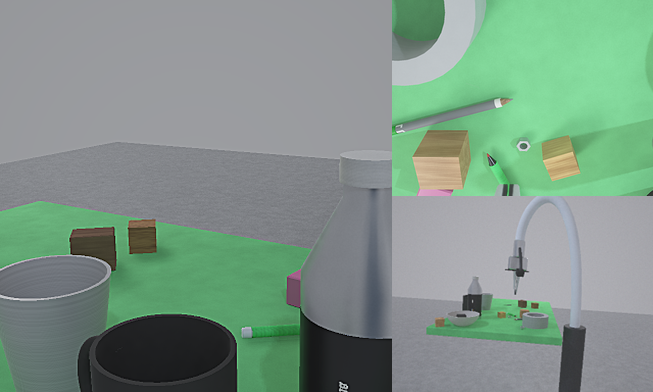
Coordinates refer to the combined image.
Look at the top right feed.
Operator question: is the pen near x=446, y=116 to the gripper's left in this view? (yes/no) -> Yes
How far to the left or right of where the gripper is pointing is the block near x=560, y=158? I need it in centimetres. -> 4 cm right.
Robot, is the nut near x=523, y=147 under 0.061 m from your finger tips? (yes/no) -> No
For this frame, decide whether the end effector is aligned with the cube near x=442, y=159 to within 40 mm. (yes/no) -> No
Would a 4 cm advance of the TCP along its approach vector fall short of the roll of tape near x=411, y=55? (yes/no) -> Yes
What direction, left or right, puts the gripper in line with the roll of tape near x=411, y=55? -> From what I can see, left.
